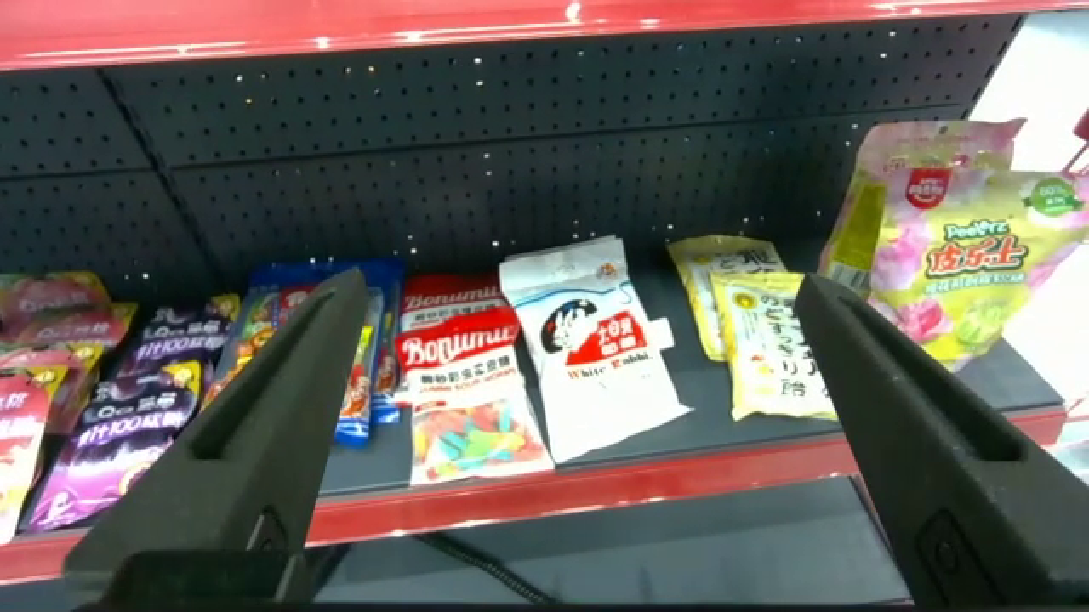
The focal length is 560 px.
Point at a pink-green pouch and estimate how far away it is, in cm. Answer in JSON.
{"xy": [945, 221], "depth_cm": 50.1}
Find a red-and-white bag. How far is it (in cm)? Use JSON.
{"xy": [460, 383], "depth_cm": 53.4}
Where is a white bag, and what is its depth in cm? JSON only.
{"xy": [586, 340], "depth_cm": 55.8}
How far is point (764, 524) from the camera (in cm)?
87.9
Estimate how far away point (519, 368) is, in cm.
56.0
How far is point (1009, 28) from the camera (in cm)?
57.3
